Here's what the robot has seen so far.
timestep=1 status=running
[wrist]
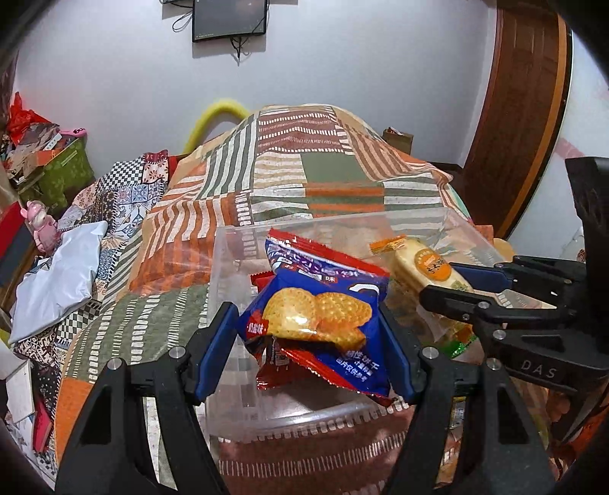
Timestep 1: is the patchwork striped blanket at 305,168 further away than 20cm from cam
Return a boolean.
True
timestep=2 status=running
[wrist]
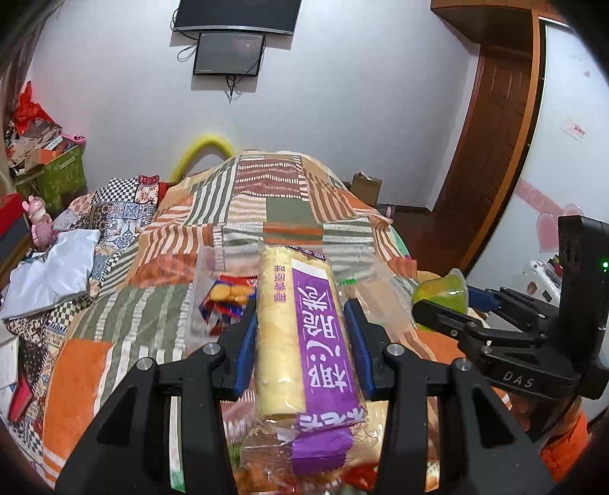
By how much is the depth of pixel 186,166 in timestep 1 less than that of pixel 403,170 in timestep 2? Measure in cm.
129.4
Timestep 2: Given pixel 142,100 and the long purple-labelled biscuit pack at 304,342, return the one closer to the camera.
long purple-labelled biscuit pack at 304,342
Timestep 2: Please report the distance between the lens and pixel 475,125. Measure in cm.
150.4
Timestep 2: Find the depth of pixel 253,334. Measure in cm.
8.9
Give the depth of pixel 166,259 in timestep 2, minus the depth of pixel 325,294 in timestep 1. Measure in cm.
26.9
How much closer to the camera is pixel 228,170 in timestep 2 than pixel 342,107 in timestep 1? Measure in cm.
71.9
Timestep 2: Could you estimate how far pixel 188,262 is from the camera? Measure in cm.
37.3
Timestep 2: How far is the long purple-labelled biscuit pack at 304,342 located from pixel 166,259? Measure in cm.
37.4
